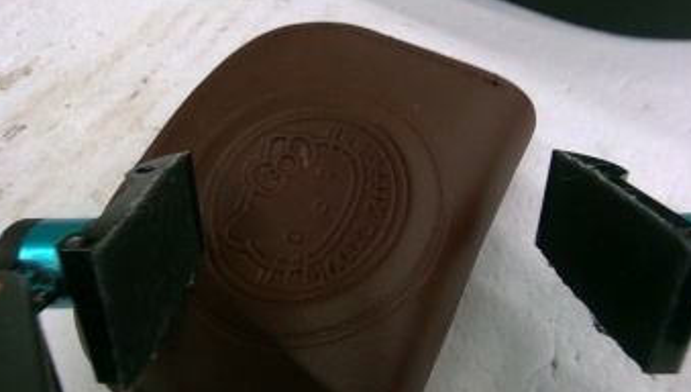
So how far away from us is the point at <480, 390> in this picture, in m? Roughly 0.100 metres.
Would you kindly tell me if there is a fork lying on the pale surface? No, there is no fork in view.
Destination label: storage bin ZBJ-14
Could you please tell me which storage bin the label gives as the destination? The label gives storage bin ZBJ-14 as the destination.
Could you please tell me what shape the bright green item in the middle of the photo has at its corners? The item in the middle is actually brown rather than bright green, and its visible corners are rounded.
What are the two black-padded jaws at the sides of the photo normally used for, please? Gripping and holding objects
What is the distance between the camera and the pouch at <331, 254>, in m? Roughly 0.091 metres.
